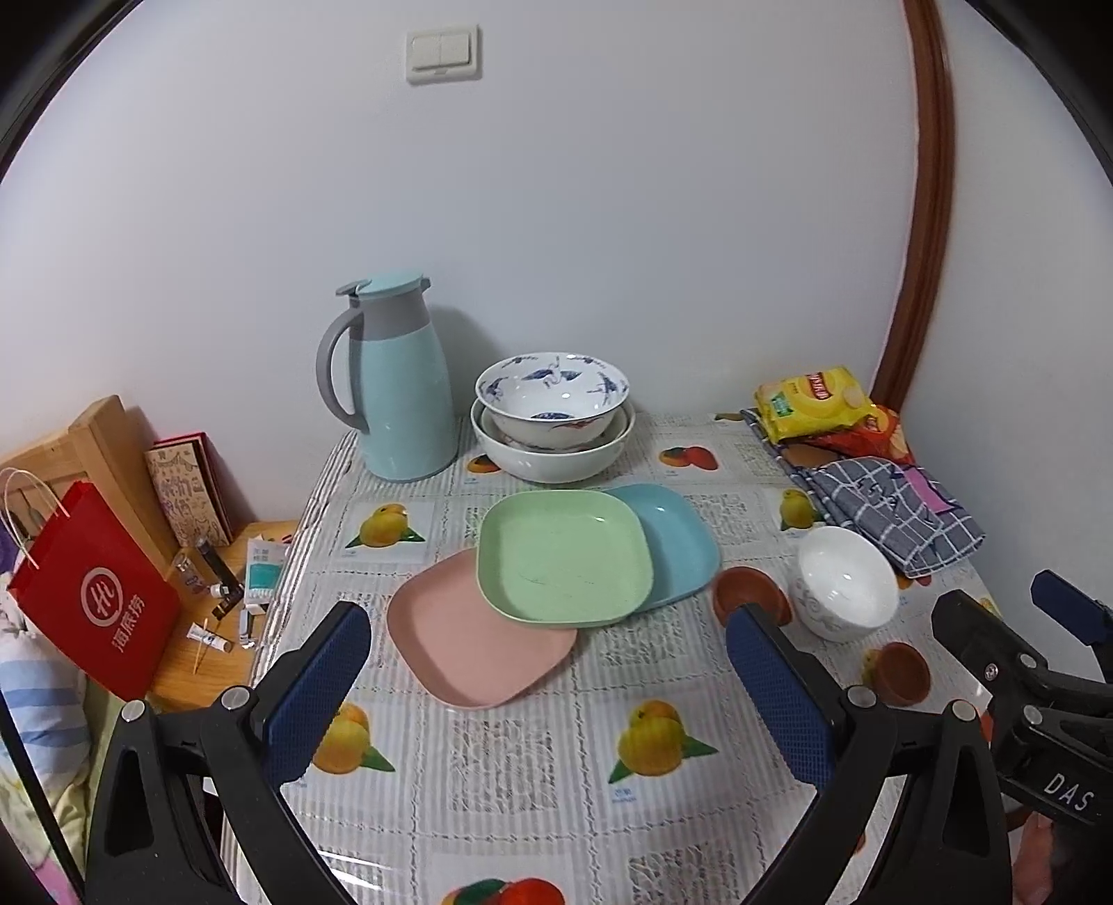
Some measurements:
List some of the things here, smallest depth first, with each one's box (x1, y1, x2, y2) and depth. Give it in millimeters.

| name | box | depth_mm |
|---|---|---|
| pink plate | [386, 549, 577, 709] | 333 |
| white bowl | [789, 526, 899, 642] | 366 |
| small brown bowl | [712, 566, 792, 627] | 371 |
| green plate | [477, 489, 653, 628] | 378 |
| blue plate | [605, 483, 721, 612] | 409 |
| white bowl | [471, 400, 635, 485] | 451 |
| light blue thermos jug | [316, 272, 457, 482] | 459 |
| orange snack bag | [806, 403, 915, 465] | 515 |
| yellow snack bag | [755, 367, 871, 443] | 520 |
| white bowl | [475, 352, 629, 449] | 568 |

